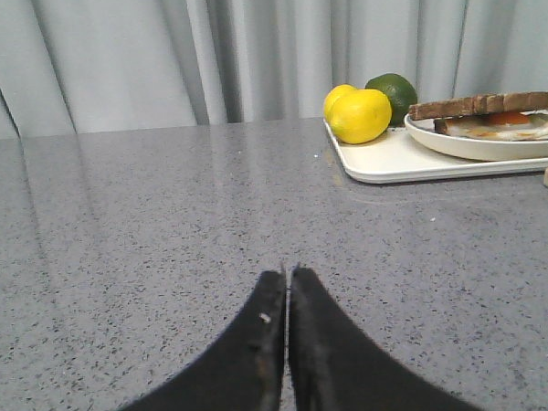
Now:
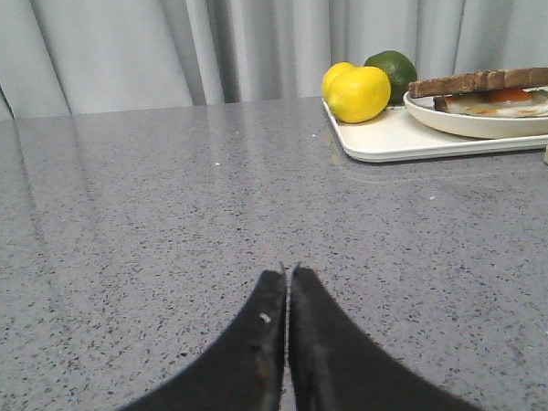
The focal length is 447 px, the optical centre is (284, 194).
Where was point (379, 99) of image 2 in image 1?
[380, 120]
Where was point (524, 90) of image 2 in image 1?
[523, 114]
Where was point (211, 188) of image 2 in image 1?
[214, 208]
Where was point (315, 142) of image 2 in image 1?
[317, 162]
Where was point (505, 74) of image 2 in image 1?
[504, 98]
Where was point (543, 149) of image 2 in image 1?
[542, 172]
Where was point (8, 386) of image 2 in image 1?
[12, 406]
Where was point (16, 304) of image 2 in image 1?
[21, 323]
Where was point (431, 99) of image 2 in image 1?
[431, 121]
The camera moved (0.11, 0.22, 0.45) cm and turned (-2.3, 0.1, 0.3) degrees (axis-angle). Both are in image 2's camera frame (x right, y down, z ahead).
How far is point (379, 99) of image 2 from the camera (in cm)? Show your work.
Match in image 1: (380, 120)
Lens distortion: small
Without the rotation = (380, 120) rotated by (2.3, -0.1, -0.3) degrees = (379, 101)
Disparity in y = 101 - 99 = 2 px, too small to triangulate
Depth ≈ 51.7 cm
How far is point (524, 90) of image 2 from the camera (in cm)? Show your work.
Match in image 1: (523, 114)
Lens distortion: small
Without the rotation = (523, 114) rotated by (2.3, -0.1, -0.3) degrees = (523, 94)
Disparity in y = 94 - 90 = 4 px, too small to triangulate
Depth ≈ 47.2 cm
